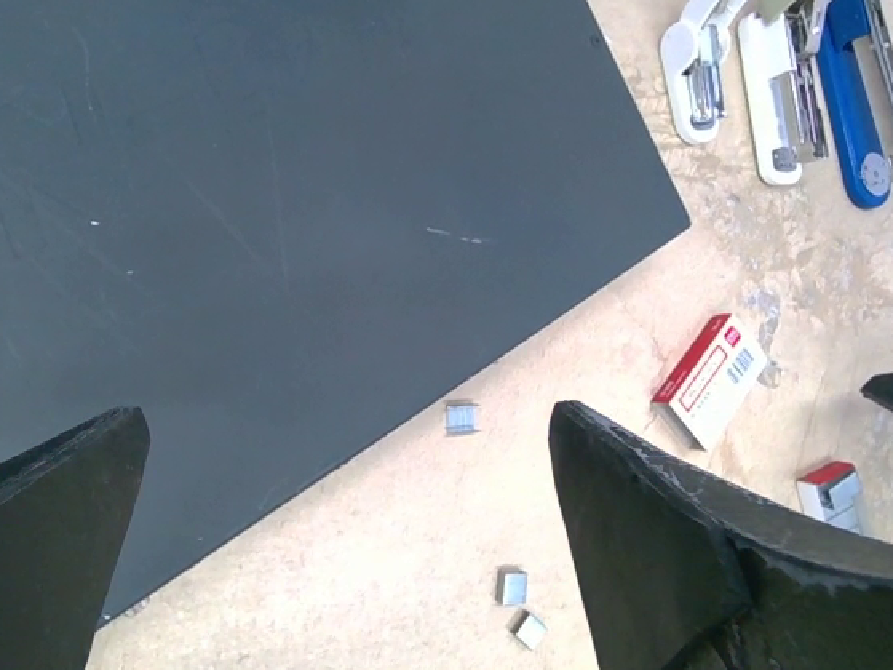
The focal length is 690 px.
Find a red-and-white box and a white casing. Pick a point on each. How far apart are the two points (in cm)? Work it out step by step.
Red-and-white box: pixel (705, 389), depth: about 36.6 cm
White casing: pixel (765, 45), depth: about 40.2 cm
Gap across the image: about 20.5 cm
Depth gap = 40.2 - 36.6 = 3.6 cm
Total distance = sqrt(gap across the image^2 + depth gap^2) = sqrt(20.5^2 + 3.6^2) = 20.8 cm
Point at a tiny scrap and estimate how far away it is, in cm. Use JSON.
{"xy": [460, 413], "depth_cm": 32.6}
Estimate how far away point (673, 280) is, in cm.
38.3
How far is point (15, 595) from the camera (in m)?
0.09
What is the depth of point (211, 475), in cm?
23.9
